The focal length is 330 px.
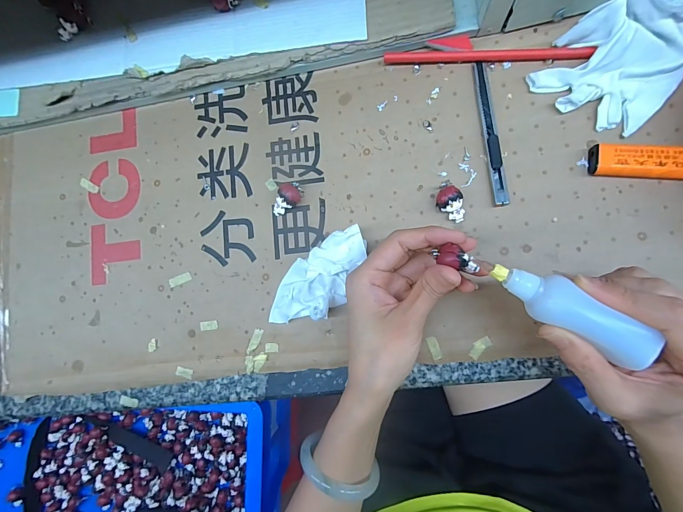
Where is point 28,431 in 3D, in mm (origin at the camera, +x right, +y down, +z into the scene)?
(-551, 309, 588)

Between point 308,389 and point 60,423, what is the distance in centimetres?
56.9

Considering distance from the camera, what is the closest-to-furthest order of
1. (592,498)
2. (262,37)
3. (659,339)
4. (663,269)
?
(659,339), (663,269), (262,37), (592,498)

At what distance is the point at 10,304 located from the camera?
326 mm

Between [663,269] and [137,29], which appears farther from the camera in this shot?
[137,29]

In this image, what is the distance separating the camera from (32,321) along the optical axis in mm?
320

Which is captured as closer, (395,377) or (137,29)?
(395,377)

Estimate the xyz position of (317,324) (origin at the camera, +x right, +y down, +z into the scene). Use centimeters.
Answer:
(-2.0, 5.8, 28.2)

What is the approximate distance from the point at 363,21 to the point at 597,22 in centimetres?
18.1

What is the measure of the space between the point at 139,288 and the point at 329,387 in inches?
7.72

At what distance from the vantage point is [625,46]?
257mm

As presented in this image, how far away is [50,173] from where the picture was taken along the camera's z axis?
0.33 metres

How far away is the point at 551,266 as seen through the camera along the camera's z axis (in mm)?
261

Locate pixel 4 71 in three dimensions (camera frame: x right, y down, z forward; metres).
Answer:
(-0.338, -0.186, 0.336)

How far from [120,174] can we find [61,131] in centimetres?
7.7

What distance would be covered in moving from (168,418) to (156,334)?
1.101 feet

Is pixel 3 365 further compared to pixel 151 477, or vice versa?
pixel 151 477

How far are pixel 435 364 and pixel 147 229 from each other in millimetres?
285

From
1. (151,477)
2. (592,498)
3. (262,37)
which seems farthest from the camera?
(151,477)

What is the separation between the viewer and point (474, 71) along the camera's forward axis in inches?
11.25

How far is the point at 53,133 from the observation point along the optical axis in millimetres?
331

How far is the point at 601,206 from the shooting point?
0.859 feet

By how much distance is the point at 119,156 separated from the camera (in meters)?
0.33
